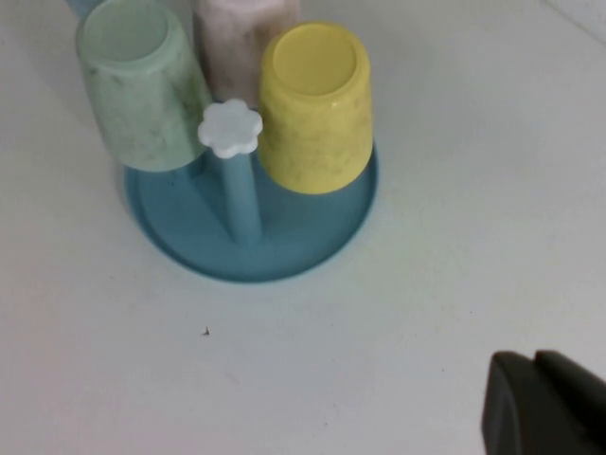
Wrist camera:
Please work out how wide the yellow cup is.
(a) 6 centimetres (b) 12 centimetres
a
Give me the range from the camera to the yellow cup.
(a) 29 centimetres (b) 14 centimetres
a
